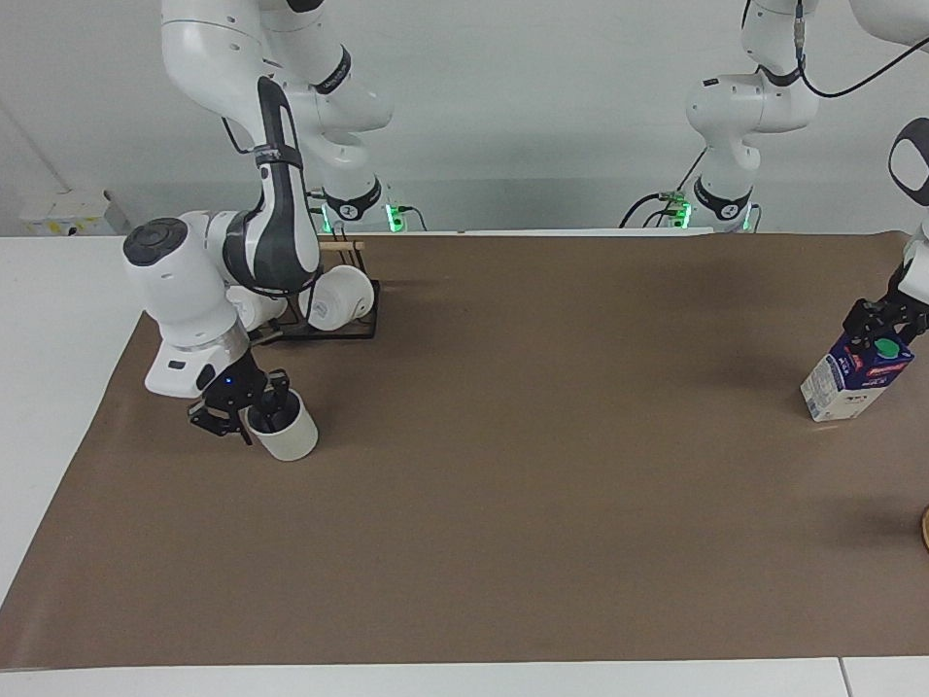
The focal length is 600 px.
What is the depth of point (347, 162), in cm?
119.6
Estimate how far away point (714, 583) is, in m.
0.84
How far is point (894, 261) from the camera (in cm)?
121.9
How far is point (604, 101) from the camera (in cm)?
169.0
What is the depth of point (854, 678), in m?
0.78
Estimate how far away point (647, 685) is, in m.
0.77
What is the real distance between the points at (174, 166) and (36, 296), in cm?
82.1
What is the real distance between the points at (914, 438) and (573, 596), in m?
0.63
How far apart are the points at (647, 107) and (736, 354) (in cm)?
93.9
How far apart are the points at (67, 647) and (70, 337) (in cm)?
55.3
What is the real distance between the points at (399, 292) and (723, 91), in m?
0.71
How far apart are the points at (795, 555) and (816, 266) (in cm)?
60.5
